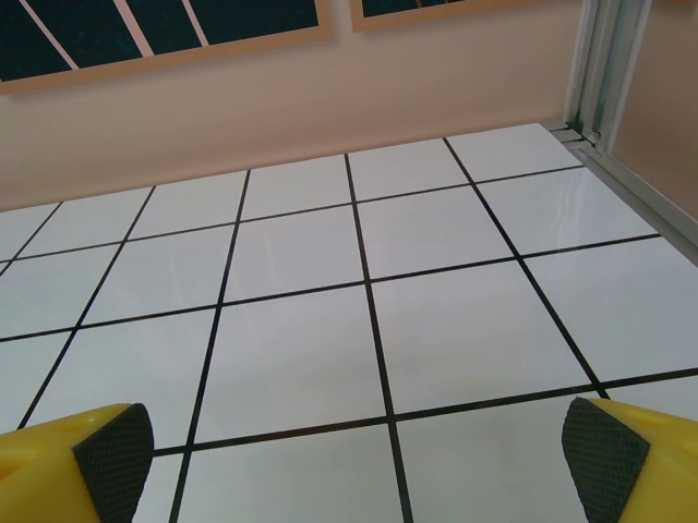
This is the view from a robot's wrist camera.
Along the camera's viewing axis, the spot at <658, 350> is 21.7 cm out.
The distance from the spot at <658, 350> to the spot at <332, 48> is 36.2 cm.
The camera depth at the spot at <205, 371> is 24.7 cm.
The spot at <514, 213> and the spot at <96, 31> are 40.1 cm apart.
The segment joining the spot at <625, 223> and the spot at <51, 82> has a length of 51.5 cm.
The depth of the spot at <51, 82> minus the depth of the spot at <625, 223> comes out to 11.6 cm.
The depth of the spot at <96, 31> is 38.9 cm.
